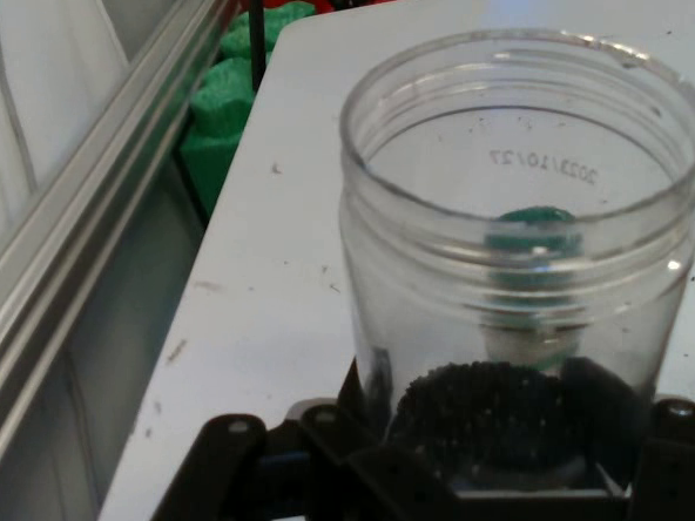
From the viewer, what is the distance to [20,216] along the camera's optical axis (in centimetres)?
59.6

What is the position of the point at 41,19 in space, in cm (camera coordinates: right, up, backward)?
(-29.1, 23.0, -67.8)

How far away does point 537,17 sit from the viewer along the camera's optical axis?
25.14 inches

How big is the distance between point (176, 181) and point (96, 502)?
40.1 centimetres

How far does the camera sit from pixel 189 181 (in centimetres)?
84.9

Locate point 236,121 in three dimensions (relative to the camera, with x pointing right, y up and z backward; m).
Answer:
(-0.121, 0.152, -0.776)

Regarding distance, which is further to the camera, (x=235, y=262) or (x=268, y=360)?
(x=235, y=262)

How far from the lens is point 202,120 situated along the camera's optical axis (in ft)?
2.57

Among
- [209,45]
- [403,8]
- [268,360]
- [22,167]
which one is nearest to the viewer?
[268,360]

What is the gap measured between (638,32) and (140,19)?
575 millimetres

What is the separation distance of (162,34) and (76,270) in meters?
0.41

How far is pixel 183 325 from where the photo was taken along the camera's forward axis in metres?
0.42

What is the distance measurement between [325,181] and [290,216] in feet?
0.14

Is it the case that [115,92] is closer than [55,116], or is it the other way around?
[55,116]

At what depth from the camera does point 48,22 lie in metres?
0.69

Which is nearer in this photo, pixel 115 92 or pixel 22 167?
pixel 22 167

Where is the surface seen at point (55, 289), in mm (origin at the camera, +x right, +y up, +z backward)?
(-215, -21, -524)

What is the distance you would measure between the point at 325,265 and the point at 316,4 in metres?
0.62

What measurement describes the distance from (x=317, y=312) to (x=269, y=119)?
249mm

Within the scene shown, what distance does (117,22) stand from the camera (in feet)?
2.67

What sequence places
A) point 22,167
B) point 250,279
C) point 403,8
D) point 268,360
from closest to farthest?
point 268,360
point 250,279
point 22,167
point 403,8

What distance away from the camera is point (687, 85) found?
1.590ft

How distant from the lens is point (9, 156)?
0.62m
